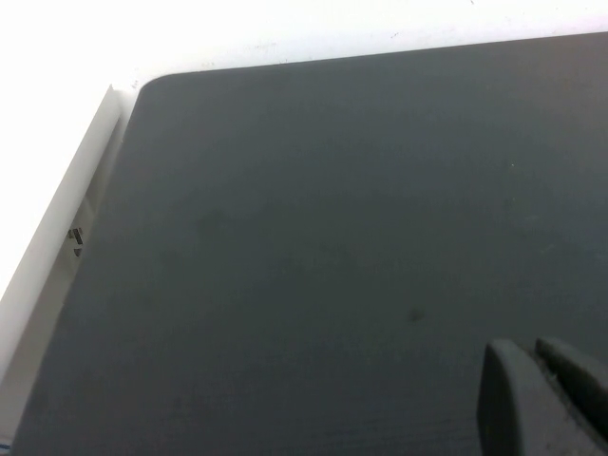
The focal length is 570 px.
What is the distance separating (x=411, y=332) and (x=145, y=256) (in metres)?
0.18

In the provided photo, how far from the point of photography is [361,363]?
0.30 metres

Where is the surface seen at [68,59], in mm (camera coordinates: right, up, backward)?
(-230, 176, -576)

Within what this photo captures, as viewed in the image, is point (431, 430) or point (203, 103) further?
point (203, 103)

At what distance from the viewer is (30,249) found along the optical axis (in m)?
0.41

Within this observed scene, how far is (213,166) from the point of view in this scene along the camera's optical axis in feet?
1.46

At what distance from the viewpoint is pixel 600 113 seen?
44.1 centimetres

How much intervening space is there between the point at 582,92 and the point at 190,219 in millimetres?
328

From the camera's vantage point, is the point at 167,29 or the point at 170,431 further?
the point at 167,29

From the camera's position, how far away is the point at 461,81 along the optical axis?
49.9 centimetres

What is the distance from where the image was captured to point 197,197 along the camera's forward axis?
41.7 centimetres

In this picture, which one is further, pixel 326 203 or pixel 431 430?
pixel 326 203

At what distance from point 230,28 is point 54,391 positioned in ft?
1.26

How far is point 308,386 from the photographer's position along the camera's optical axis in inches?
11.47

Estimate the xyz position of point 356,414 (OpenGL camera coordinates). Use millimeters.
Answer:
(27, -86, -277)

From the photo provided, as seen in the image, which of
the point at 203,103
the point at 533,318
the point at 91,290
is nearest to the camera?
the point at 533,318

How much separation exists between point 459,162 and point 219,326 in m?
0.21

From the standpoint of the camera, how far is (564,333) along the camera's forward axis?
0.30 meters

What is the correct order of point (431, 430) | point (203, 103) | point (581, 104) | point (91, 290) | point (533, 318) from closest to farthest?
point (431, 430) < point (533, 318) < point (91, 290) < point (581, 104) < point (203, 103)

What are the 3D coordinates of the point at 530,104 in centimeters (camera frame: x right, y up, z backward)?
(18.3, 10.5, -46.1)

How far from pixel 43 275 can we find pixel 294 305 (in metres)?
0.20

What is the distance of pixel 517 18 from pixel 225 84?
0.29m

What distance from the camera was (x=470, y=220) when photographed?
0.37 meters
